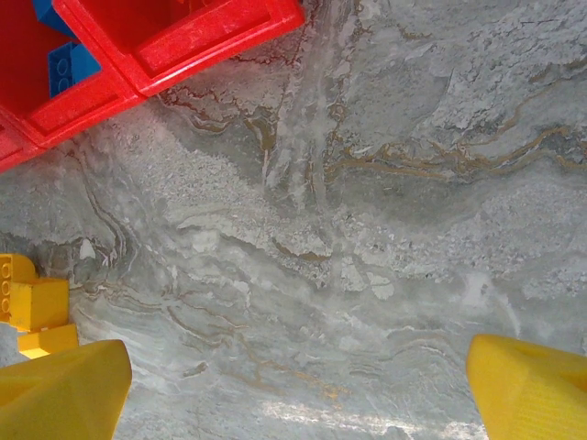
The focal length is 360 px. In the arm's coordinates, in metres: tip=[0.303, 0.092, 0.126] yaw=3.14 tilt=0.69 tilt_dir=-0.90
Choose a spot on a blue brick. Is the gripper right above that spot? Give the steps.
Blue brick: at (46, 13)
Where the gripper would land: (393, 299)
Gap right in the image: about -0.254 m
Gap up in the image: about 0.221 m
Image right, in the arm's axes = (cos(yaw), sin(yaw)) = (cos(3.14), sin(3.14)) = (-1.000, 0.002)
Image up, in the arm's axes = (-sin(yaw), cos(yaw)) = (-0.002, -1.000)
Move = gap right * image right + gap up * image up = -0.254 * (-1.000, 0.002) + 0.221 * (-0.002, -1.000) = (0.254, -0.222) m
New position = tip + move = (0.303, 0.092) + (0.254, -0.222) = (0.557, -0.130) m
Length of the move = sqrt(0.254^2 + (-0.222)^2) = 0.337 m
Lined up (within 0.02 m)? 0.337 >= 0.02, so no
